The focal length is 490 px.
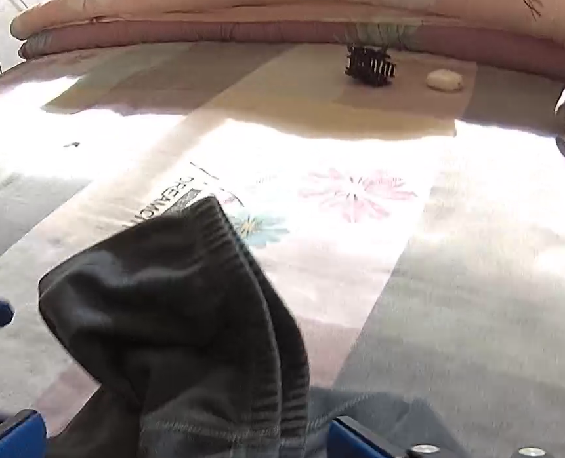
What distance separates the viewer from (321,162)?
0.518 metres

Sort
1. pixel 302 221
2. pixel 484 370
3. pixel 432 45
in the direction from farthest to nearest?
pixel 432 45 > pixel 302 221 > pixel 484 370

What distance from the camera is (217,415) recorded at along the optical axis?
179mm

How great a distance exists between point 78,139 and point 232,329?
0.553 metres

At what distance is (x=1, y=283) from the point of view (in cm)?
39.9

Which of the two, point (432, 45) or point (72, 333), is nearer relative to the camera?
point (72, 333)

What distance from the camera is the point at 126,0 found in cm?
102.0

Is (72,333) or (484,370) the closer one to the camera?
(72,333)

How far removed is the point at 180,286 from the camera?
0.207m

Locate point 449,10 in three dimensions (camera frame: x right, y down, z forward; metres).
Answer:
(0.285, -0.362, 0.717)

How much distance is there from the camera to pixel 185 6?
0.964m

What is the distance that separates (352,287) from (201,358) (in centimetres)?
18.2

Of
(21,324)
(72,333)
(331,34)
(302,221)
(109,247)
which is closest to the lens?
(72,333)

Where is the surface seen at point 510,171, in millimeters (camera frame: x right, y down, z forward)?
(240, -66, 471)

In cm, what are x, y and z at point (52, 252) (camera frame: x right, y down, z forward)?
(-21.7, 1.8, 42.9)

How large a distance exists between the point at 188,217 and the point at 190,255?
20mm

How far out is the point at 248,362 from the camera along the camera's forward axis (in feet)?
0.624

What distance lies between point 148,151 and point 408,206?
1.045 feet

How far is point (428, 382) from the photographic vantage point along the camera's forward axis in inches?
11.14

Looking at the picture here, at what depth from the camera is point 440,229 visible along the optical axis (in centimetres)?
40.8

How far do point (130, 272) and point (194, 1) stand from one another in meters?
0.888

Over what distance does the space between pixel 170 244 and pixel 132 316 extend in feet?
0.123

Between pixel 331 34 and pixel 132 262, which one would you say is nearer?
pixel 132 262
